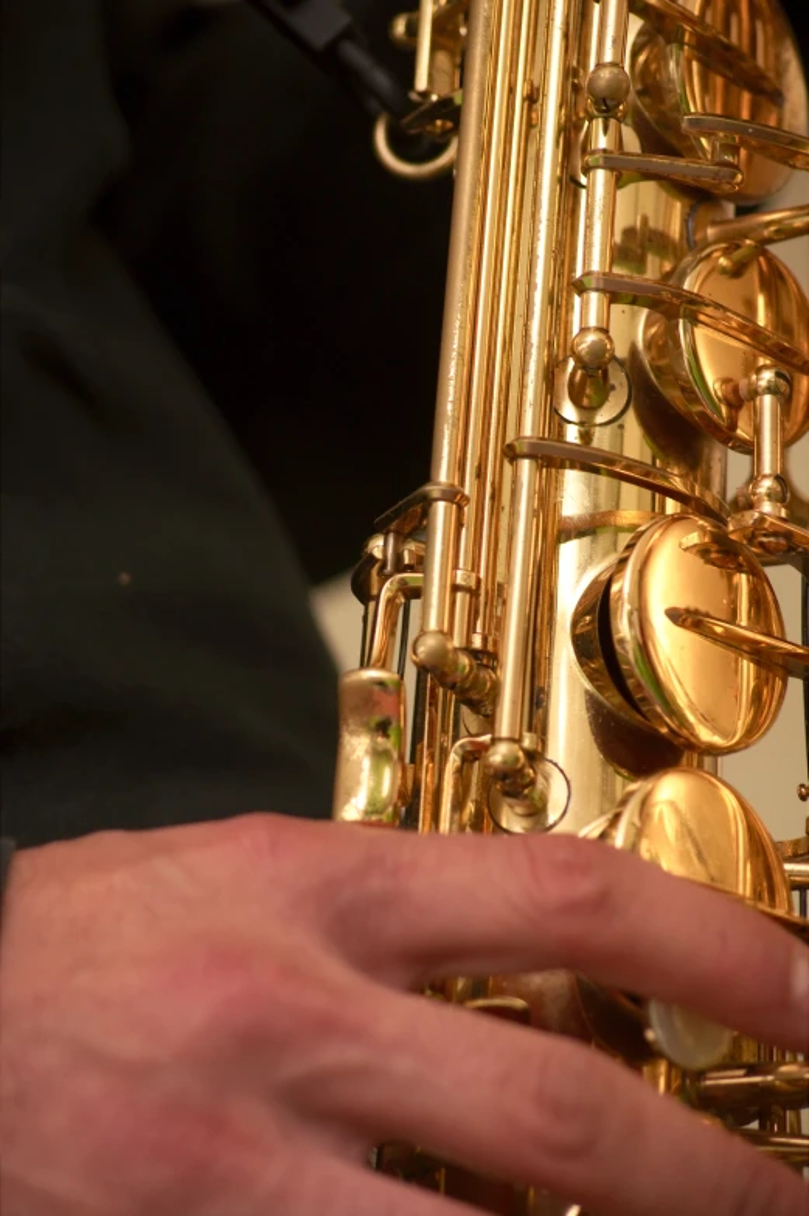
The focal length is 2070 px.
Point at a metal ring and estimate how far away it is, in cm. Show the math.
Pixel: (410, 165)
Endpoints: (374, 142), (449, 170)
Apparent span = √((449 − 374)² + (170 − 142)²) = 80 px
Physical span ≈ 1.3 cm
Distance = focal length × physical span / apparent span = 2070 × 1.3 / 80 = 33.6 cm
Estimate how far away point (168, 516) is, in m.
0.381
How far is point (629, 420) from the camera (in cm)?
26.1
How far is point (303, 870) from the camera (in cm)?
20.8
